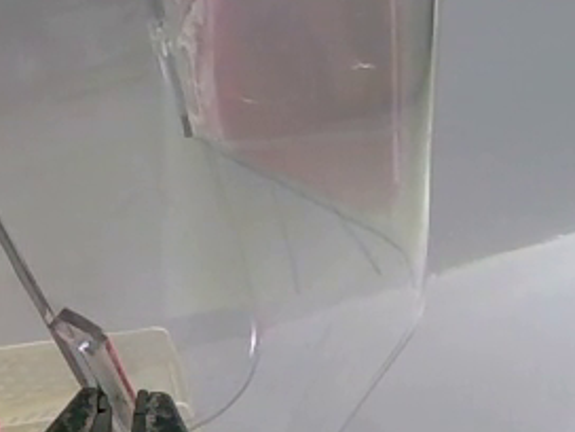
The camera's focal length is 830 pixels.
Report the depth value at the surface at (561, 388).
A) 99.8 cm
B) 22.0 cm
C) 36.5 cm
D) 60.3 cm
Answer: A) 99.8 cm
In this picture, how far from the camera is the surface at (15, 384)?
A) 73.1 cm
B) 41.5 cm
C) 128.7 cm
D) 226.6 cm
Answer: A) 73.1 cm
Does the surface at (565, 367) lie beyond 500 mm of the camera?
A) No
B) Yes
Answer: B) Yes
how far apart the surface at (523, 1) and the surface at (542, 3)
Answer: 2.1 cm
